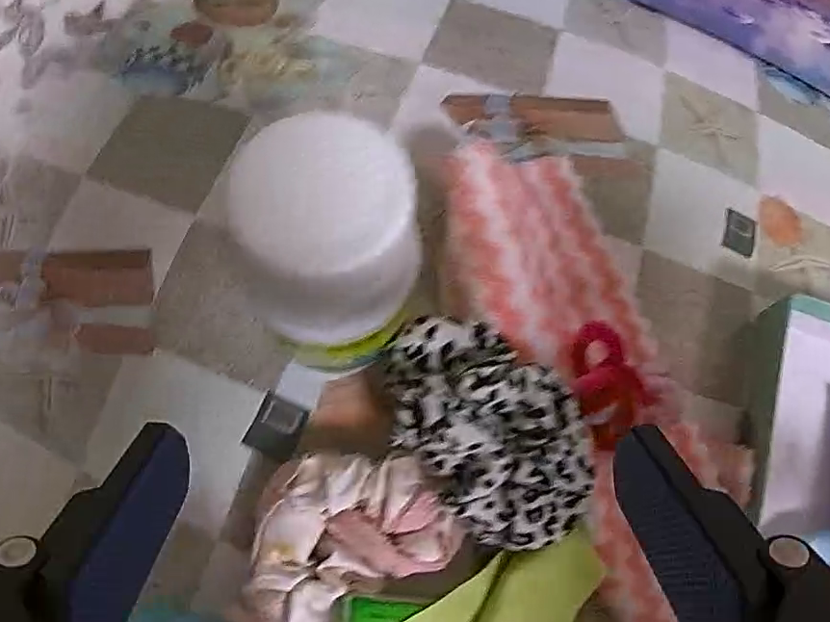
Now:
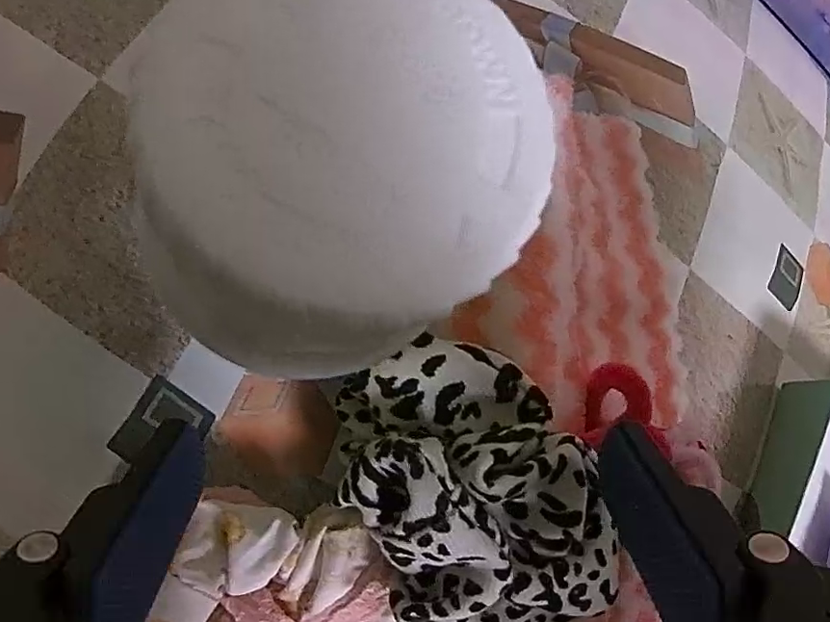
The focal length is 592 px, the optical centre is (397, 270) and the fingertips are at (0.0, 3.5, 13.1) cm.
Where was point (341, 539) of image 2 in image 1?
[399, 464]
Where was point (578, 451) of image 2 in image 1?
[535, 370]
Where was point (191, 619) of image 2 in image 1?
[307, 536]
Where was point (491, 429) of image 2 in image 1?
[473, 363]
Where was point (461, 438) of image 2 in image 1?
[456, 372]
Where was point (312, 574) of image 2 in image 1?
[384, 492]
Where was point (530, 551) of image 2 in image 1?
[520, 443]
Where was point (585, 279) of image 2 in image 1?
[546, 272]
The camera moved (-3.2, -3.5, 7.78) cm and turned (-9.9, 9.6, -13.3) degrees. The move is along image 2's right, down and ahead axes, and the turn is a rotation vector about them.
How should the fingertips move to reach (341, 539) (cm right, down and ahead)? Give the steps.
Same point in image 1: (399, 464)
Lens distortion: large, but it has little effect on this depth
Without the rotation = (399, 464) rotated by (9.9, -9.6, 13.3) degrees = (269, 343)
Shift in y = 343 - 539 = -196 px
Pixels from centre = 343 - 270 = 73 px
Depth = (focal length * move down - pixels from centre * move ahead) / shift = (592 * (-3.5) - 73 * 7.78) / (-196) = (-2072 - 567.94) / (-196) = -2639.94 / (-196) = 13.5 cm
Right of the camera: about -1.4 cm
Down from the camera: about 6.6 cm
Offset = (right, down, depth) - fingertips = (-1.4, 6.6, 13.5) - (0.0, 3.5, 13.1) = (-1.4, 3.1, 0.4) cm
Between the fingers? no
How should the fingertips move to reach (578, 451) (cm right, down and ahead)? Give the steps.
Same point in image 1: (535, 370)
Lens distortion: large, but it has little effect on this depth
Without the rotation = (535, 370) rotated by (9.9, -9.6, 13.3) degrees = (419, 283)
Shift in y = 283 - 451 = -168 px
Pixels from centre = 283 - 270 = 13 px
Depth = (focal length * move down - pixels from centre * move ahead) / shift = (592 * (-3.5) - 13 * 7.78) / (-168) = (-2072 - 101.14) / (-168) = -2173.14 / (-168) = 12.9 cm
Right of the camera: about 4.2 cm
Down from the camera: about 4.2 cm
Offset = (right, down, depth) - fingertips = (4.2, 4.2, 12.9) - (0.0, 3.5, 13.1) = (4.2, 0.7, -0.2) cm
Between the fingers? maybe
